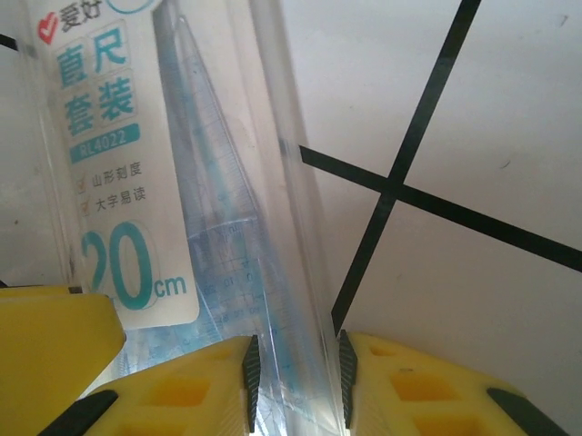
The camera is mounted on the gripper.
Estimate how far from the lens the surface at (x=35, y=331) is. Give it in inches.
2.8

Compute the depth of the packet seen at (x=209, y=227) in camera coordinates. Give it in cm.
10.7

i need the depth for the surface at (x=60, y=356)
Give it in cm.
7.5

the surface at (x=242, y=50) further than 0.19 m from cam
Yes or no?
No

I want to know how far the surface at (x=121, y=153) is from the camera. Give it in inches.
4.2

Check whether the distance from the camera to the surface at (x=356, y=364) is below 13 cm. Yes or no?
Yes

